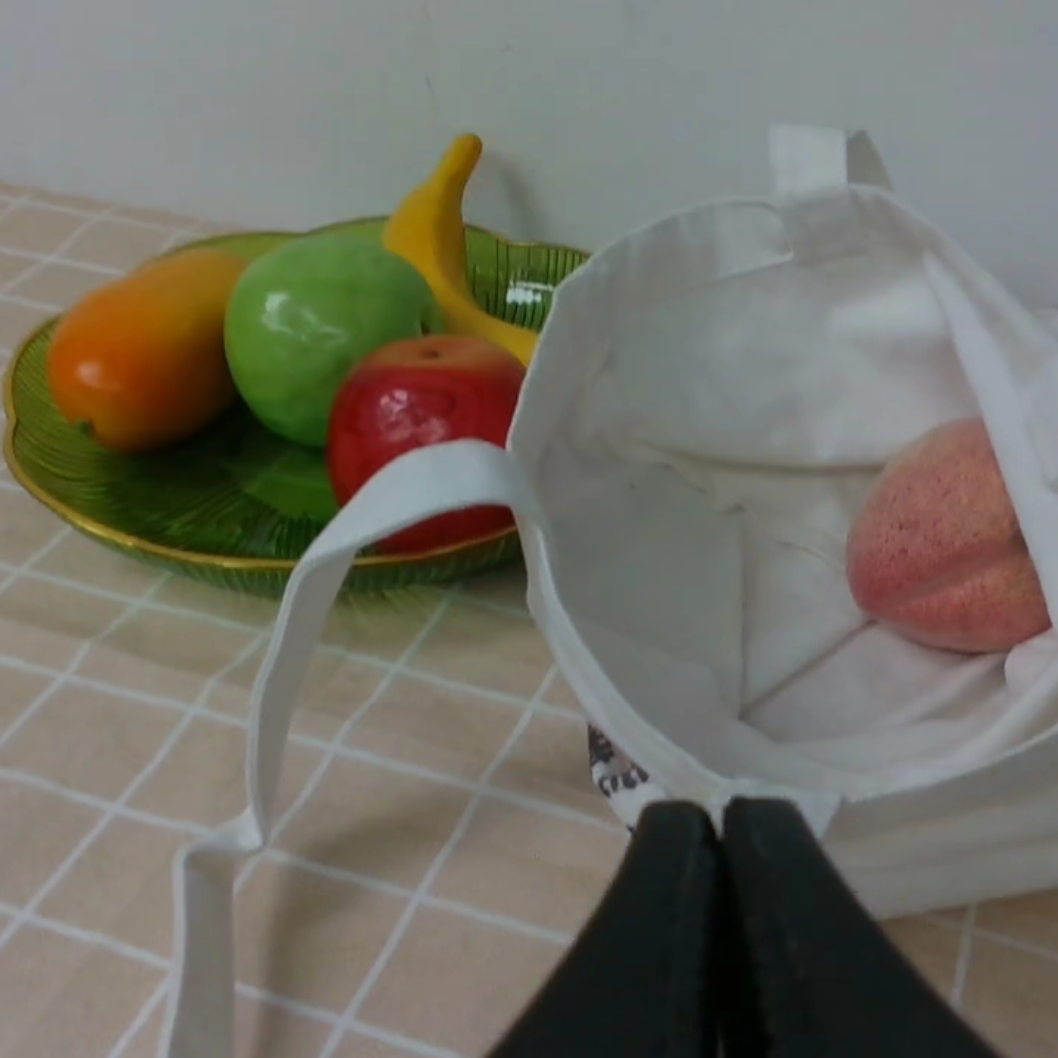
**Question:** Would a robot be mistaken if it reported that the matte pinkish peach appears left of the glossy green apple in the camera image?
**Answer:** yes

**Question:** If this photo were printed and then turned round through a full circle, which side would the open white bag seen at [1032, 822] be on, left or right?
**Answer:** right

**Question:** To keep a tool well away from the matte pinkish peach, on which side of the glossy green apple should it wait, right or left in the image?
**Answer:** left

